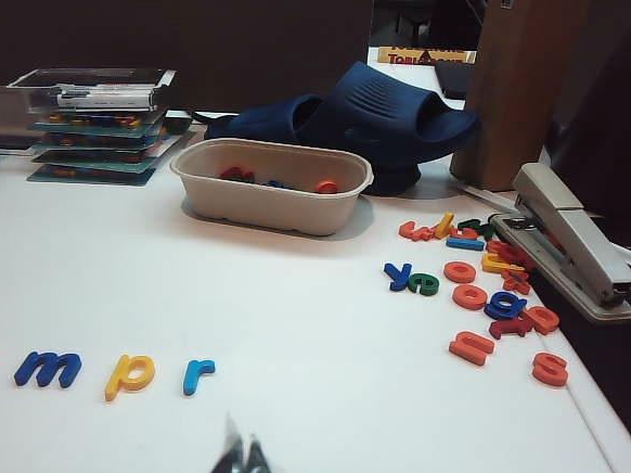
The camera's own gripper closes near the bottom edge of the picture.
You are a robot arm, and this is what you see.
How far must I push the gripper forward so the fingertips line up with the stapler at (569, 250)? 27.0 cm
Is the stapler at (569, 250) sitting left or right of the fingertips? right
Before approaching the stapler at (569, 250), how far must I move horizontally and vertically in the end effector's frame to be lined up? 21.7 cm right, 11.1 cm down
